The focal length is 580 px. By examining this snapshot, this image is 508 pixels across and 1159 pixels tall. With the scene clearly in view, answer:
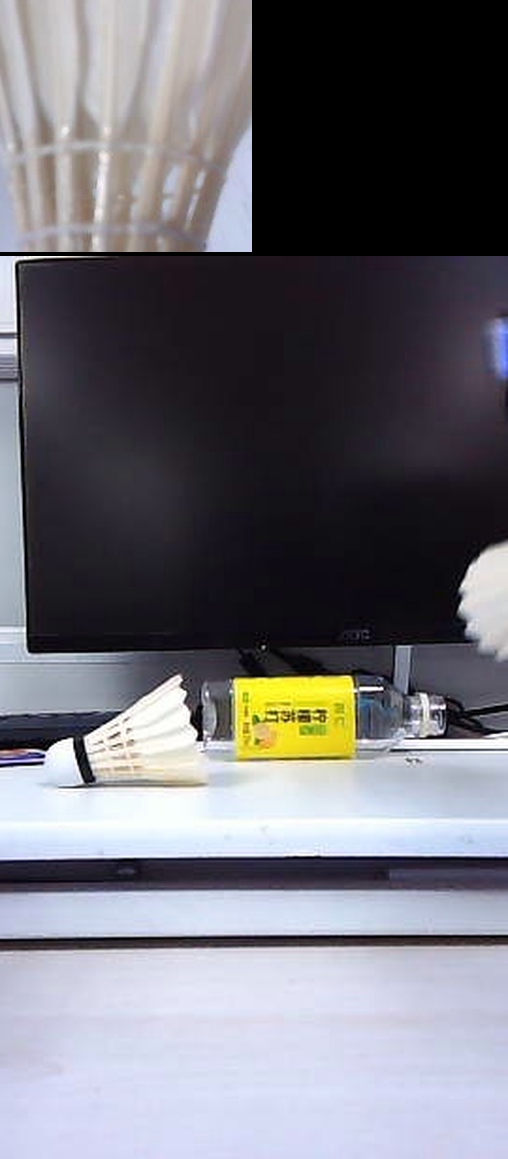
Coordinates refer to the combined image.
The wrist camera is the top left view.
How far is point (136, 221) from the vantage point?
0.281ft

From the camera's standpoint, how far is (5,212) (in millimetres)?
211

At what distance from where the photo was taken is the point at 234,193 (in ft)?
0.700

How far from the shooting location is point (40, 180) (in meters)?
0.088

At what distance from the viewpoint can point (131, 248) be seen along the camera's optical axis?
85mm

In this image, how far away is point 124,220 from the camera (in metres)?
0.086

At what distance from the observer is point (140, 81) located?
0.086m

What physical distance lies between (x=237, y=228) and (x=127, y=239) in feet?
0.441

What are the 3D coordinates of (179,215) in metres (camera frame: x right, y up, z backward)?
(0.008, -0.013, -0.088)

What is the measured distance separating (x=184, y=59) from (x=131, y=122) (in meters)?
0.012

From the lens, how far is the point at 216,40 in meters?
0.086

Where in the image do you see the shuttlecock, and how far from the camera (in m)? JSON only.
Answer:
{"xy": [120, 116], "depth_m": 0.085}

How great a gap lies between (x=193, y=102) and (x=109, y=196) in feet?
0.060

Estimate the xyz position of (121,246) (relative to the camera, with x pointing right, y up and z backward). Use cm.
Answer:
(-0.1, -1.7, -8.6)
